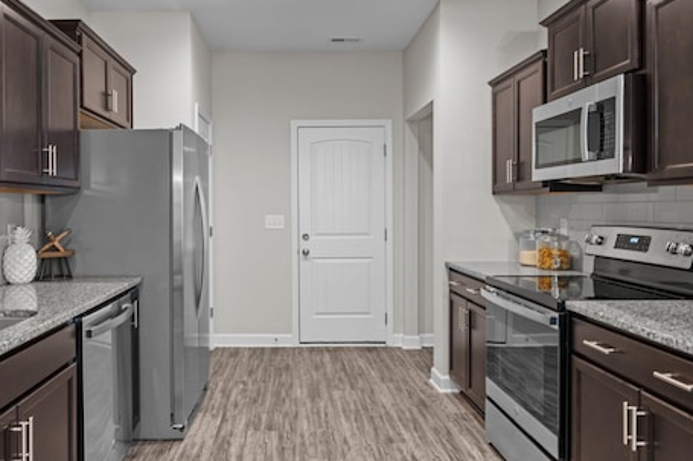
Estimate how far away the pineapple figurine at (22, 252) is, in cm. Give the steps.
Edge pixels: (19, 226), (19, 284)
Real size ≈ 29.6 cm
Apparent size = 284 − 226 = 58 px
Focal length ≈ 570 px
Depth = focal length × real size ÷ apparent size = 570 × 29.6 ÷ 58 = 290.9 cm
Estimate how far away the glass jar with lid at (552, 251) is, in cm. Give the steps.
Edge pixels: (554, 232), (554, 270)
Real size ≈ 23.7 cm
Apparent size = 270 − 232 = 38 px
Depth = focal length × real size ÷ apparent size = 570 × 23.7 ÷ 38 = 355.5 cm
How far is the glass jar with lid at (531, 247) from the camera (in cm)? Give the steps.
Edge pixels: (534, 229), (534, 267)
Real size ≈ 24.9 cm
Apparent size = 267 − 229 = 38 px
Depth = focal length × real size ÷ apparent size = 570 × 24.9 ÷ 38 = 373.5 cm
